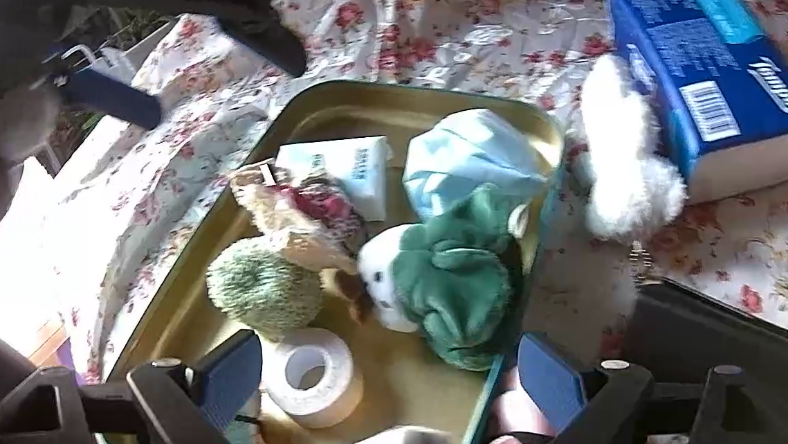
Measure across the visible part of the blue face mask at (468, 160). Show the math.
Real span ≈ 8.1 cm
Edges: (404, 171), (537, 150)
Apparent span = √((537 − 404)² + (171 − 150)²) = 135 px
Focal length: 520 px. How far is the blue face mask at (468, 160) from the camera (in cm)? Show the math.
Distance from the camera = focal length × real span ÷ apparent span = 520 × 8.1 ÷ 135 = 31.2 cm
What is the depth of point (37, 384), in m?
0.073
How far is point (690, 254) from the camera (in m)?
0.267
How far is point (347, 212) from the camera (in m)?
0.289
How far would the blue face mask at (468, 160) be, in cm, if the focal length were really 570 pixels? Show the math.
Distance from the camera = focal length × real span ÷ apparent span = 570 × 8.1 ÷ 135 = 34.2 cm
